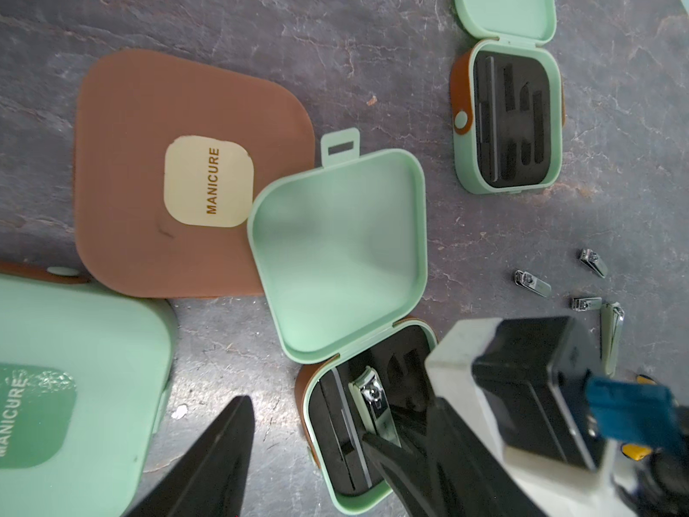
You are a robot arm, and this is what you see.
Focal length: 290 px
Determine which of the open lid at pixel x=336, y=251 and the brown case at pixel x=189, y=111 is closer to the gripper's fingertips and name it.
the open lid
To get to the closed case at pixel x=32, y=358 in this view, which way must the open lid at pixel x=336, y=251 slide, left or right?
left
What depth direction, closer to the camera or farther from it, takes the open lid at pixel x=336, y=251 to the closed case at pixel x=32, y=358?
closer
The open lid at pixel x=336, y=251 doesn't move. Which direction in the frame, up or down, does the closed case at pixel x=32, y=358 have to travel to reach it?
up
